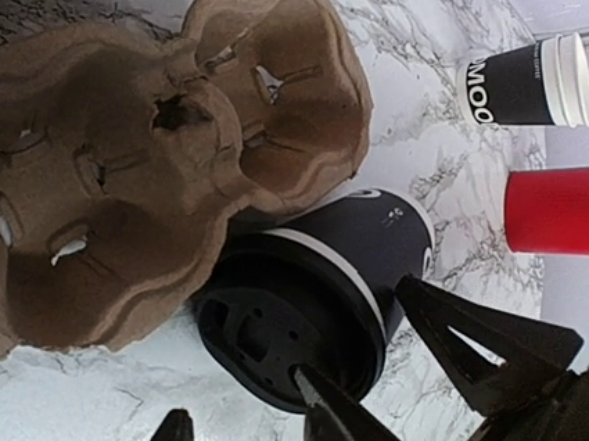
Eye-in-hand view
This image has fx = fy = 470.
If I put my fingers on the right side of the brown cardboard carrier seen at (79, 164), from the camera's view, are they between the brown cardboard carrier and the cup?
yes
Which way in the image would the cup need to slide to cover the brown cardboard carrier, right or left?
left
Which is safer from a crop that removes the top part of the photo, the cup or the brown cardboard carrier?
the brown cardboard carrier
